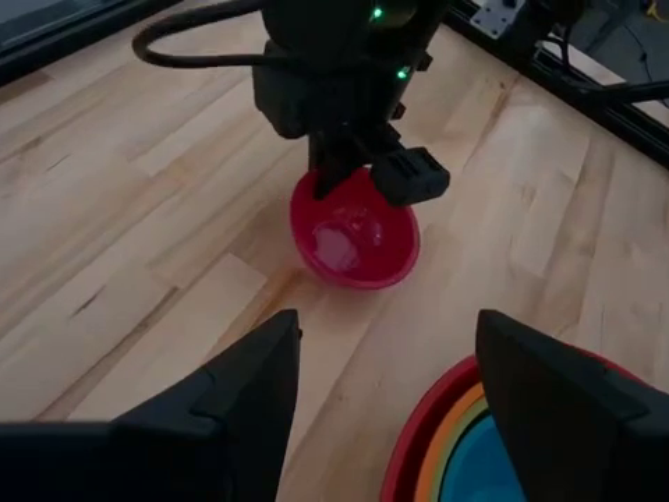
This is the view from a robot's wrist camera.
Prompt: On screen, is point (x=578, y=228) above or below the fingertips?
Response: Above.

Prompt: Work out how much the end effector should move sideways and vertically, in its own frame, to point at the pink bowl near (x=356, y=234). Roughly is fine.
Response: 0.01 metres left, 0.06 metres down.

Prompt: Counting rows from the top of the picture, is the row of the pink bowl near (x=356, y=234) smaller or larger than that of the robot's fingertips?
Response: Smaller.

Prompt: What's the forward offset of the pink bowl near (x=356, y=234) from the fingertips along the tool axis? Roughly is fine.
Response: 0.29 metres forward.

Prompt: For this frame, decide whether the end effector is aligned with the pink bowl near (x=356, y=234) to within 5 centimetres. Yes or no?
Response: No

